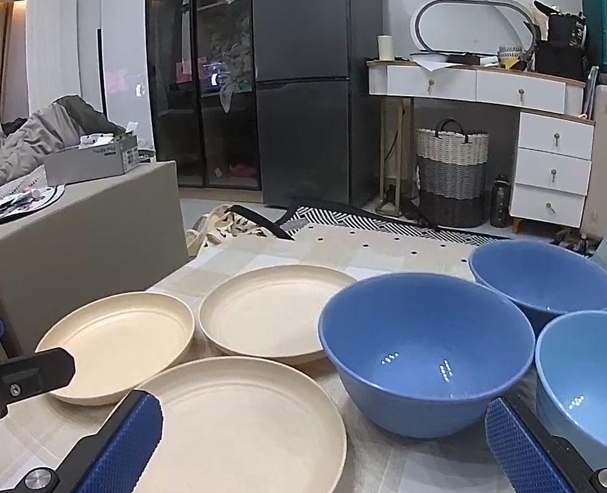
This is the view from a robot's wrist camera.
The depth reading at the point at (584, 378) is twenty-six centimetres.
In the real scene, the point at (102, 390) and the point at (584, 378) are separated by forty-six centimetres, point to point.
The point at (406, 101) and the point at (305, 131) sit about sixty centimetres from each other.
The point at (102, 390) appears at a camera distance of thirty-five centimetres.
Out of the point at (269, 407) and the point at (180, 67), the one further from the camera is the point at (180, 67).
